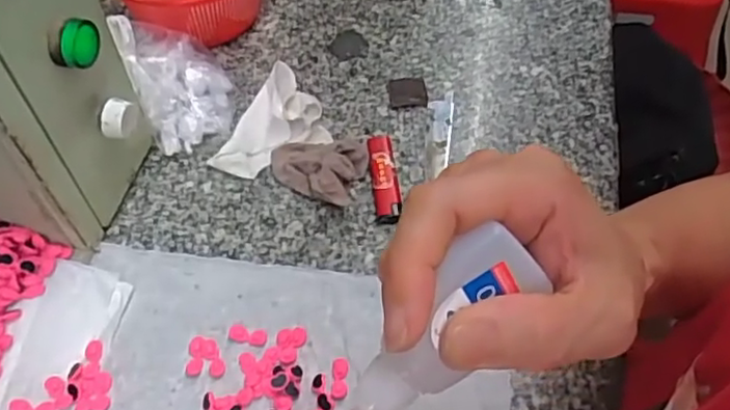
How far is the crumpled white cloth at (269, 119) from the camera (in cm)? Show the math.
Edges: (290, 68), (220, 171)
Actual size ≈ 9.8 cm
Size in the image = √((290 - 220)² + (171 - 68)²) = 125 px
Focal length ≈ 660 px
Distance = focal length × actual size / size in the image = 660 × 9.8 / 125 = 51.7 cm
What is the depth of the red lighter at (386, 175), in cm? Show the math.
Edges: (377, 135), (391, 225)
Actual size ≈ 6.8 cm
Size in the image = √((391 - 377)² + (225 - 135)²) = 91 px
Distance = focal length × actual size / size in the image = 660 × 6.8 / 91 = 49.3 cm
